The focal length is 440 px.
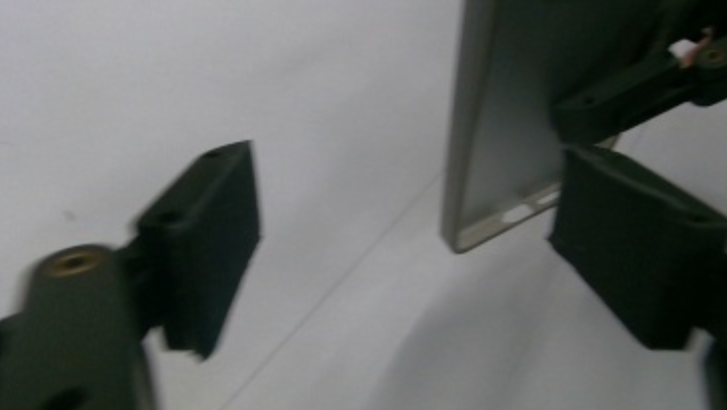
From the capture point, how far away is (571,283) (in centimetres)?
23.8

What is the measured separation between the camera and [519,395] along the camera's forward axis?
20.0cm

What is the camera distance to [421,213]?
0.25 meters

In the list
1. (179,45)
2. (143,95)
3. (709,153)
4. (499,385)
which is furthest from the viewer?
(709,153)

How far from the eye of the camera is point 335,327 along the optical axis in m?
0.20

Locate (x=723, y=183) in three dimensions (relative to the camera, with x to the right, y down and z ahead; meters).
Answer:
(0.263, -0.016, 0.305)

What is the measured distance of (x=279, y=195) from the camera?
0.24m

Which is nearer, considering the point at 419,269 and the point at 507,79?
the point at 507,79

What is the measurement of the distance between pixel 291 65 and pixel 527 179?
190 millimetres

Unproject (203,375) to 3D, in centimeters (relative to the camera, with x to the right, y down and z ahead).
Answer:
(-6.8, 7.2, 18.5)

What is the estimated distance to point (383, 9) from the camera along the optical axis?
13.80 inches

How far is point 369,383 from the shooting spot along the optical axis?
194mm

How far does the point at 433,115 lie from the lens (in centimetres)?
29.3

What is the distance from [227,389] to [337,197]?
0.364ft

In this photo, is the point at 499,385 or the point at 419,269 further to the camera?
the point at 419,269

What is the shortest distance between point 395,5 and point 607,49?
0.813ft

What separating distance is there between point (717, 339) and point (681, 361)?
0.641 feet

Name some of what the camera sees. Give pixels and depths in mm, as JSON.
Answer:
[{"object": "case", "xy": [501, 119], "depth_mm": 142}]
